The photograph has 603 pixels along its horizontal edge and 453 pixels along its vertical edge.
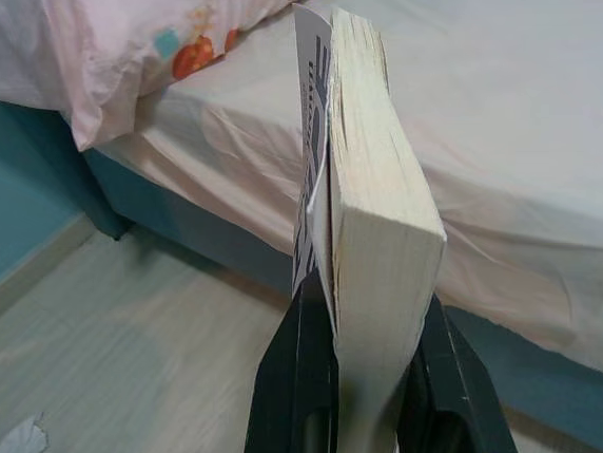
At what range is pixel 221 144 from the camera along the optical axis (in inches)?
21.05

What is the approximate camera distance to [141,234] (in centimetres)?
103.4

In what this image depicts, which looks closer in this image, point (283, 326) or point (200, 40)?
point (283, 326)

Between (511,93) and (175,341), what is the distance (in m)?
0.718

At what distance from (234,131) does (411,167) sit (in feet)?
1.508

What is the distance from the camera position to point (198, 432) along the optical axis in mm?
731

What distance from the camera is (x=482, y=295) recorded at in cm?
44.6

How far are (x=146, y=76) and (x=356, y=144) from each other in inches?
19.39

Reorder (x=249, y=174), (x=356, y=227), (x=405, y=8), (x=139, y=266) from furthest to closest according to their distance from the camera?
(x=139, y=266) → (x=405, y=8) → (x=249, y=174) → (x=356, y=227)

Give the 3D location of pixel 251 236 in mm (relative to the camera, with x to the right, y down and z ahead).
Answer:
(-76, 15, 661)

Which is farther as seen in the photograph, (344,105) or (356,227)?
(344,105)

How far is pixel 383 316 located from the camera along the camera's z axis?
0.066 m

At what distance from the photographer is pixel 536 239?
38.3 cm

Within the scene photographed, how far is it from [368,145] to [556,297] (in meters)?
0.404

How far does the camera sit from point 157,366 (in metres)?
0.818

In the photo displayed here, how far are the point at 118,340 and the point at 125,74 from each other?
572 mm

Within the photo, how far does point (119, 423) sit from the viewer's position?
0.759 metres

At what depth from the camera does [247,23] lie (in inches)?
24.23

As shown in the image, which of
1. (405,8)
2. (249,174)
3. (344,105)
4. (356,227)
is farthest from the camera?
(405,8)

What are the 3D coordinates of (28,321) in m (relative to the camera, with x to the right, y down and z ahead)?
(-0.565, 0.197, 0.901)

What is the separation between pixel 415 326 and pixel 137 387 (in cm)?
84.5

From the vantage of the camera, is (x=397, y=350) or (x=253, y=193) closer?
(x=397, y=350)

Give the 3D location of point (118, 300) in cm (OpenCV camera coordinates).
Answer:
(-38.6, 15.6, 91.4)
